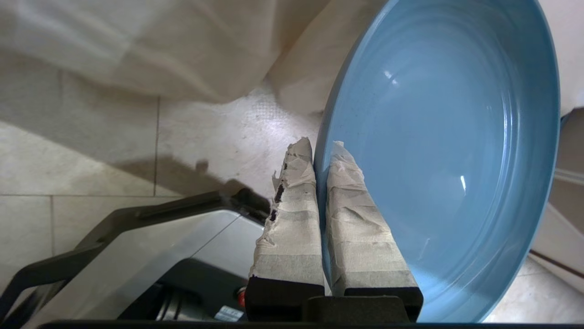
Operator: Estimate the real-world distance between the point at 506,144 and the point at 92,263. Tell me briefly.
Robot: Estimated: 0.477 m.
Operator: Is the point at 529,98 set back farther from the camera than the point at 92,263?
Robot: Nope.
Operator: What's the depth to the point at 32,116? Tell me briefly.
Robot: I'd say 0.504 m.
